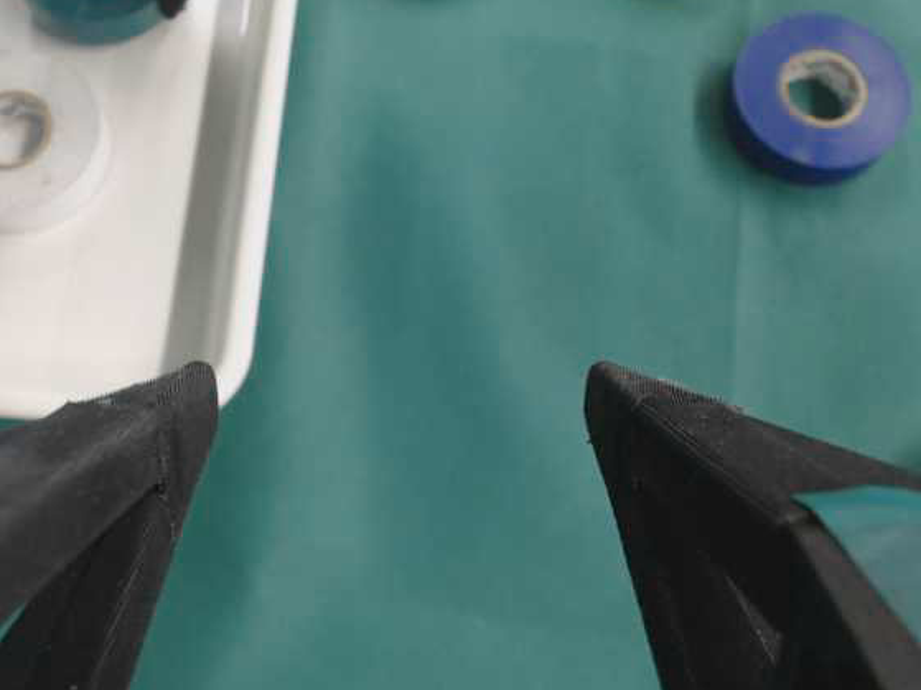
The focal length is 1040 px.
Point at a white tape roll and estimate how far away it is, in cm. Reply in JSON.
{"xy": [15, 147], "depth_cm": 45.3}
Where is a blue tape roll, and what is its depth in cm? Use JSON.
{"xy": [827, 48], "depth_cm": 45.9}
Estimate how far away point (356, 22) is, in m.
0.48
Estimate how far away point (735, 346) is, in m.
0.44
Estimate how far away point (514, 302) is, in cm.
44.1
